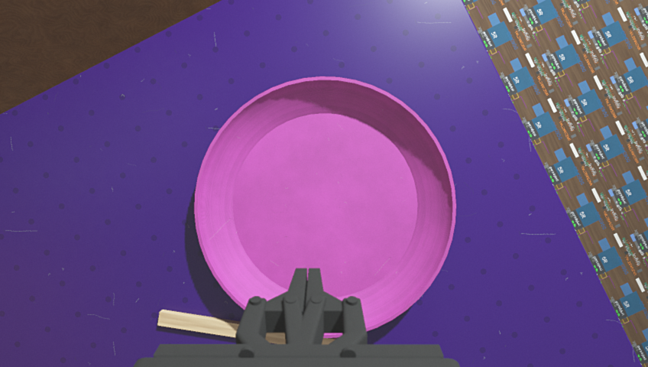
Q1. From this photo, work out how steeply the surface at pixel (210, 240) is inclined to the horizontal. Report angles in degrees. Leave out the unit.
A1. 45

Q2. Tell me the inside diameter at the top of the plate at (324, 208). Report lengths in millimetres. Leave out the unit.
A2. 261

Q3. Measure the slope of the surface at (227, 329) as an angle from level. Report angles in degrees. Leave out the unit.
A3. 0

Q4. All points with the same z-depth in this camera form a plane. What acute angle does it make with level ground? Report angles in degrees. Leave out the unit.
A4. 1

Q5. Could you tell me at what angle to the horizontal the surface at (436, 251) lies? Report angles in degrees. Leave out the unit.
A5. 46

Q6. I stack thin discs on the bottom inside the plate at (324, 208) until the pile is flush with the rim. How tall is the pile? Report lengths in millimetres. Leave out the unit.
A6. 25

